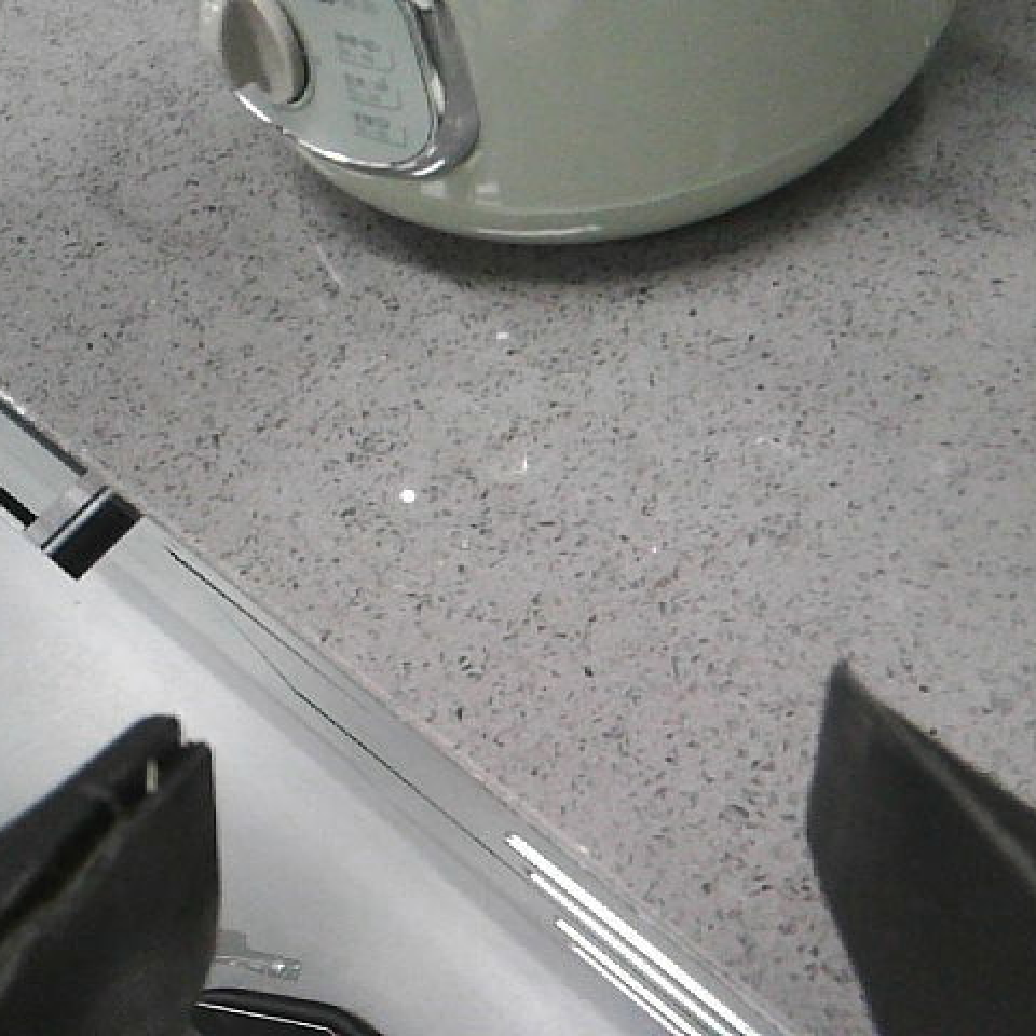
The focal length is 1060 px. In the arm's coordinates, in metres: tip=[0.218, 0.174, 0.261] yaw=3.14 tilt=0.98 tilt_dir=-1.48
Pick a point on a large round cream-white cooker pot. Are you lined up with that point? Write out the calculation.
Large round cream-white cooker pot: at (514, 119)
Where the gripper would land if lowered straight down: (612, 1014)
Gap right in the image ≈ -0.003 m
Gap up in the image ≈ 0.207 m
Image right, in the arm's axes = (cos(yaw), sin(yaw)) = (cos(3.14), sin(3.14)) = (-1.000, 0.002)
Image up, in the arm's axes = (-sin(yaw), cos(yaw)) = (-0.002, -1.000)
Move = gap right × image right + gap up × image up = -0.003 × (-1.000, 0.002) + 0.207 × (-0.002, -1.000) = (0.003, -0.207) m
Goal = tip + move = (0.218, 0.174) + (0.003, -0.207) = (0.221, -0.033) m
Length of the move = √(0.003² + (-0.207)²) = 0.207 m
Lined up (within 0.02 m)? 0.207 ≥ 0.02, so no
